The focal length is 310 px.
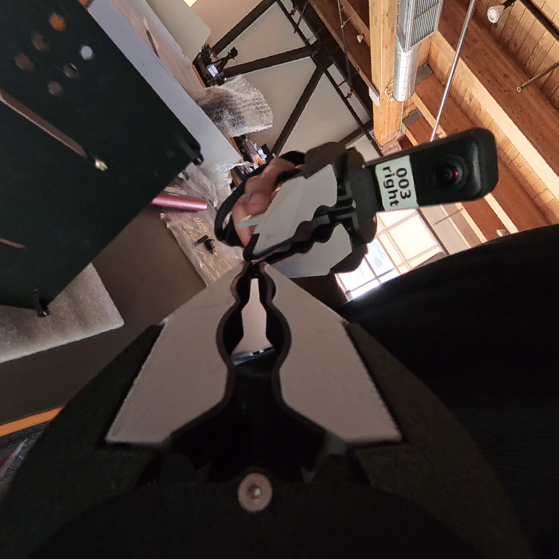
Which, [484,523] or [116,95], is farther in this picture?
[116,95]

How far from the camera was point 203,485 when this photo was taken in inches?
1.96

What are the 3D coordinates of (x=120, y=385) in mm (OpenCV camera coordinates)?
(-39, 26, 71)

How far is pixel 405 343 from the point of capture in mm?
261

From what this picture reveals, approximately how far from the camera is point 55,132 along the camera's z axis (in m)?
0.12

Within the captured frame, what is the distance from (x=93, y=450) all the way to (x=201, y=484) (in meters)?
0.03

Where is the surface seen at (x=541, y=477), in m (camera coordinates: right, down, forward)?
(0.132, 0.102, 0.162)

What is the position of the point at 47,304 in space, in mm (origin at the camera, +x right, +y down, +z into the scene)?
(-137, 16, 169)

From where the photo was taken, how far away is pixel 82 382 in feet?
0.55

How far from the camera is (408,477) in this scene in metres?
0.06

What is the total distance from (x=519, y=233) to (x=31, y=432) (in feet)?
2.89

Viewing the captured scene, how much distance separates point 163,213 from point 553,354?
37.9 centimetres

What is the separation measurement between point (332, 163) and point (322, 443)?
0.19 metres

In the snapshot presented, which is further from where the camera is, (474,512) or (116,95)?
(116,95)

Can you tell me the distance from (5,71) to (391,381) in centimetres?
15.0

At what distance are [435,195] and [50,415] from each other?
11.00 inches

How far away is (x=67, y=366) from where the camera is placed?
165 mm

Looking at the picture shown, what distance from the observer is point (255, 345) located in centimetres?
41.4

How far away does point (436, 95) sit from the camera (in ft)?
14.70

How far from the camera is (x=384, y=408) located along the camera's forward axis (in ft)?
0.23
